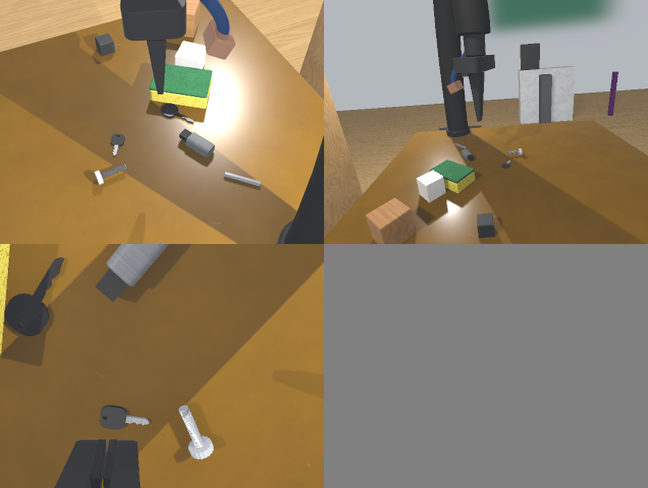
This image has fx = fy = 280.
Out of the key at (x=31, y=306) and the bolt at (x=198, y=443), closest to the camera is the key.
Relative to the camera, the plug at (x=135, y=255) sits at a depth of 0.161 m.
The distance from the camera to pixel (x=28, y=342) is 0.194 m.
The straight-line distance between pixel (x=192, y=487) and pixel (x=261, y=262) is 0.194 m.
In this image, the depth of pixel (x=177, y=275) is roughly 0.184 m.
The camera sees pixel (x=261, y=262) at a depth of 0.185 m.
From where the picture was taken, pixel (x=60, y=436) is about 0.227 m away.
